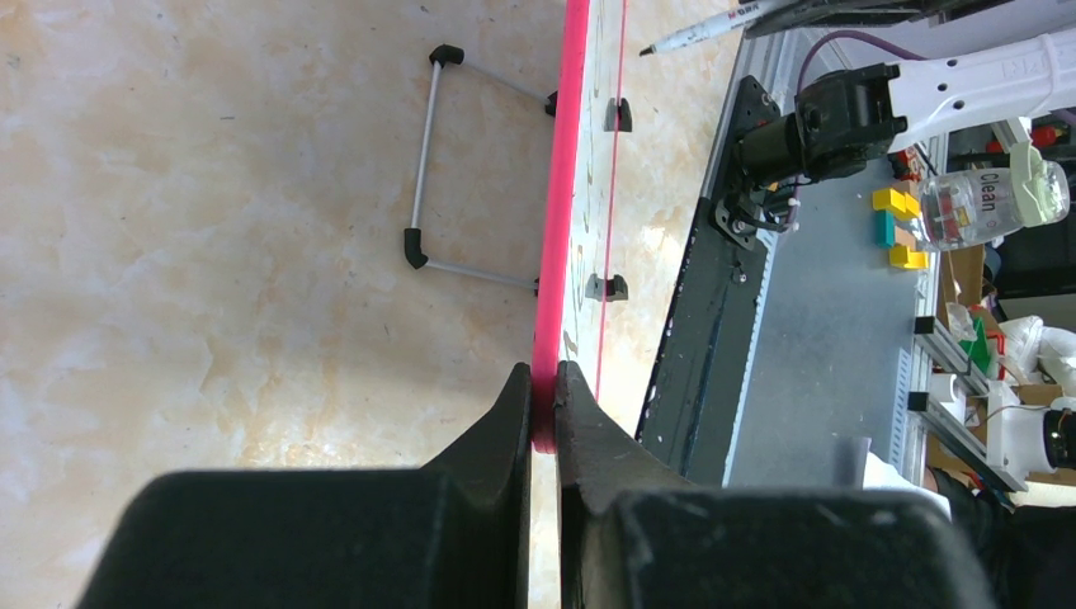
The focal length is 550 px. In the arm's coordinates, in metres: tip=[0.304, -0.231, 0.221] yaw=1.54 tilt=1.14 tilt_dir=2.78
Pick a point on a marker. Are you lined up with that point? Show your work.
Marker: at (707, 31)
Spot straight below the gripper: (342, 387)
Offset right in the image ≈ 0.126 m
Offset up in the image ≈ 0.180 m
Image right, in the arm's axes = (cos(yaw), sin(yaw)) = (cos(1.54), sin(1.54)) = (0.031, 1.000)
Image up, in the arm's axes = (-sin(yaw), cos(yaw)) = (-1.000, 0.031)
Move = offset right × image right + offset up × image up = 0.126 × (0.031, 1.000) + 0.180 × (-1.000, 0.031) = (-0.176, 0.132) m
Target = tip + move = (0.304, -0.231) + (-0.176, 0.132) = (0.128, -0.099) m
Length of the move = √((-0.176)² + 0.132²) = 0.220 m
Lined up (within 0.02 m)? 0.220 ≥ 0.02, so no
